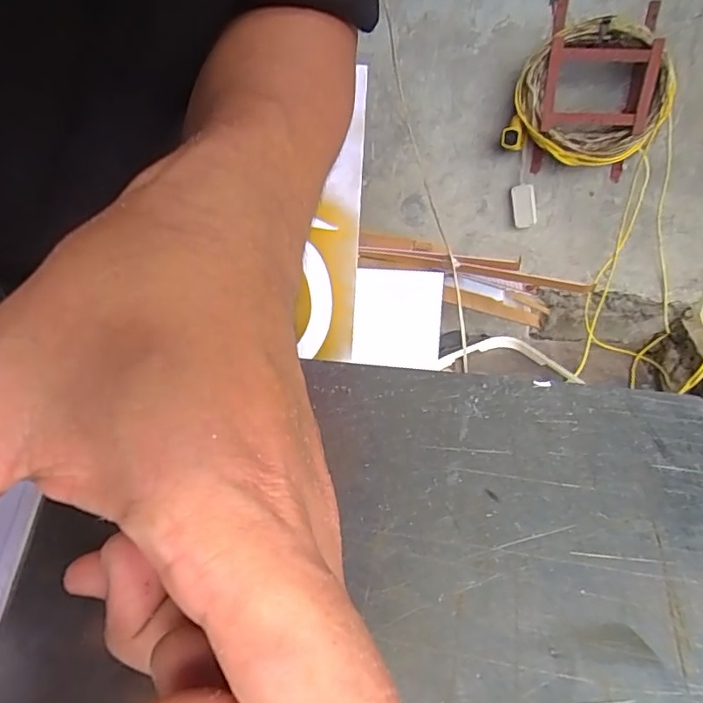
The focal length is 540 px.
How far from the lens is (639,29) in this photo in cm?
136.0

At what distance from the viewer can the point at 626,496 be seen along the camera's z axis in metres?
0.184

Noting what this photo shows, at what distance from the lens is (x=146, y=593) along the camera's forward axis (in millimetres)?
131

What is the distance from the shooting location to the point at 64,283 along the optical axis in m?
0.109

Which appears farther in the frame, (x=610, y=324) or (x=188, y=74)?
(x=610, y=324)

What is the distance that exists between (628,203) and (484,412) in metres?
1.521

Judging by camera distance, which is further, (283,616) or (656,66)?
(656,66)

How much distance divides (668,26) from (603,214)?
47.5 centimetres

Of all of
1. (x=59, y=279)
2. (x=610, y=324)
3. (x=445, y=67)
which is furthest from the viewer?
(x=610, y=324)

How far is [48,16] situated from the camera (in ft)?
0.719

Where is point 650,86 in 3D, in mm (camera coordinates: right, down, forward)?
(731, -648, 1321)

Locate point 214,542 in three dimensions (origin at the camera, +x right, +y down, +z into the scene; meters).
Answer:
(-0.022, 0.031, 0.088)

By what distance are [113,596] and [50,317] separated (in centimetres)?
7.0

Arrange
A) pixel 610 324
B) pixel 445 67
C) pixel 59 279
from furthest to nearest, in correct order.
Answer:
pixel 610 324
pixel 445 67
pixel 59 279

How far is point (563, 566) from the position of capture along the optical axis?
0.161 metres

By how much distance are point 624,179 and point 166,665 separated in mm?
1690

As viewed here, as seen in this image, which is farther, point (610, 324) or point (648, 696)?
point (610, 324)

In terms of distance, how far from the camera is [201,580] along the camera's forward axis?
0.087 m

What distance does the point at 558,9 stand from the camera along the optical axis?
138.2 cm

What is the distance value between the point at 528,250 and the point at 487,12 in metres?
0.641

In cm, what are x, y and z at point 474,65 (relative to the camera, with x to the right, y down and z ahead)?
(33.3, -77.5, 146.4)

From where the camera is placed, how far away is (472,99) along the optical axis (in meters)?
1.493

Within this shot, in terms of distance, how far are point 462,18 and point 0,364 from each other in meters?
1.628
